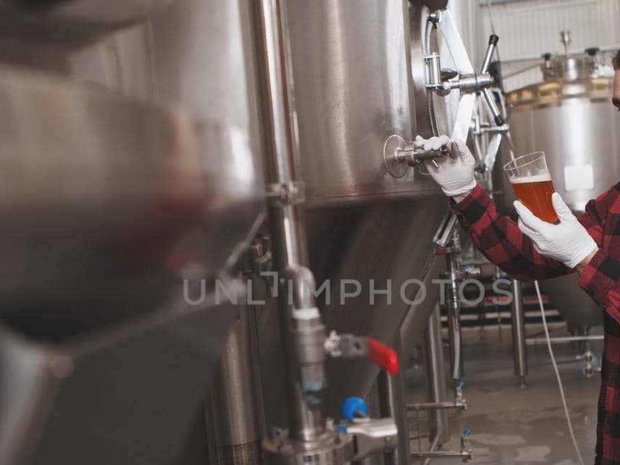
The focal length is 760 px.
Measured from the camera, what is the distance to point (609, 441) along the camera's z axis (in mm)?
1308

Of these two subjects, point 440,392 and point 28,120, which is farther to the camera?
point 440,392

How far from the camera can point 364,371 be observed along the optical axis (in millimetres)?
1641

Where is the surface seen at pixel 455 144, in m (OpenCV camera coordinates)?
(0.25, -0.15, 1.31)

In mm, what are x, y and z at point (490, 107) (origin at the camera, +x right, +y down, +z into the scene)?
(427, -292, 1800)

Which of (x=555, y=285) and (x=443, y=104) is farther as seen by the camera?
(x=555, y=285)

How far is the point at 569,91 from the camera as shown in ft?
13.1

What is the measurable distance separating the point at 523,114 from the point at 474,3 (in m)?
1.28

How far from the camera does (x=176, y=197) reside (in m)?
0.41

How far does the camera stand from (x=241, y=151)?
1.66ft

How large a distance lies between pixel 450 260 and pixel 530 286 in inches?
106

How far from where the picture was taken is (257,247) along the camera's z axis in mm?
881

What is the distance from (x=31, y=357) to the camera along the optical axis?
32 cm

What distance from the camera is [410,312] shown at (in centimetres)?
239

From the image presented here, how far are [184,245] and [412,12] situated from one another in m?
1.26

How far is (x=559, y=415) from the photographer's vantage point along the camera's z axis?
12.2 ft

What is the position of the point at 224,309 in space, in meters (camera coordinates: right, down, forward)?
(-0.06, 0.05, 0.51)

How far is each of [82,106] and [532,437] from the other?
3.42m

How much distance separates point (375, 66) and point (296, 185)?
54 cm

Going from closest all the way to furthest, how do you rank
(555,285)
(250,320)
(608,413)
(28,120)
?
1. (28,120)
2. (250,320)
3. (608,413)
4. (555,285)

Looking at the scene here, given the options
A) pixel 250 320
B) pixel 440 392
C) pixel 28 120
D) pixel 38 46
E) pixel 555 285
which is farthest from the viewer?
pixel 555 285

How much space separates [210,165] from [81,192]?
0.12 m
